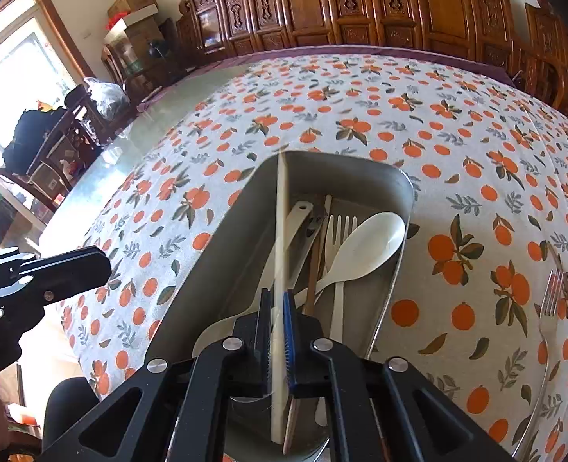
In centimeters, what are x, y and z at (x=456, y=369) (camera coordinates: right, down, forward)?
(12.1, 9.4, 11.3)

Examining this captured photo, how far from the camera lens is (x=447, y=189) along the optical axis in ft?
0.640

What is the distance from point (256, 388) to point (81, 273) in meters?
0.099

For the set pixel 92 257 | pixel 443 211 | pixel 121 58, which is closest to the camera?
pixel 92 257

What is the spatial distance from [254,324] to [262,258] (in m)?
0.114

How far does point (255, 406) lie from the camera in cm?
13.4

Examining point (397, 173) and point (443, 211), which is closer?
point (397, 173)

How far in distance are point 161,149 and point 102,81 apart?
1.816 meters

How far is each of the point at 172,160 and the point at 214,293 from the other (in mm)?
281

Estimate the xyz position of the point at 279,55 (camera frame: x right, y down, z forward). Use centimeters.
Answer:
(-1.3, -86.1, 95.5)

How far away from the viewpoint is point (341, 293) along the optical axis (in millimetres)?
162

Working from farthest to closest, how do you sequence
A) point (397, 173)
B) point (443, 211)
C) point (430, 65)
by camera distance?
point (430, 65) > point (443, 211) > point (397, 173)

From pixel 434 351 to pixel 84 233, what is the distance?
52.5 cm

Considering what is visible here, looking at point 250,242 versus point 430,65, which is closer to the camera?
point 250,242

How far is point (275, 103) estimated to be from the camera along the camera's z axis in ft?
1.228

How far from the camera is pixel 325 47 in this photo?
0.896 m

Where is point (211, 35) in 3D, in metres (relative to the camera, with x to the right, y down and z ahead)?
(-0.478, -1.344, 1.186)

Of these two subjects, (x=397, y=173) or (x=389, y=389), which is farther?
(x=397, y=173)

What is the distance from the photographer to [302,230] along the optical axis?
0.643 ft

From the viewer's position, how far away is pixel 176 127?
0.448 m

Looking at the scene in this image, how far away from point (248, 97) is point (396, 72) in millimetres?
304

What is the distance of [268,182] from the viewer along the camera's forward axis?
202 mm

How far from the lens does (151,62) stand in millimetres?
1209
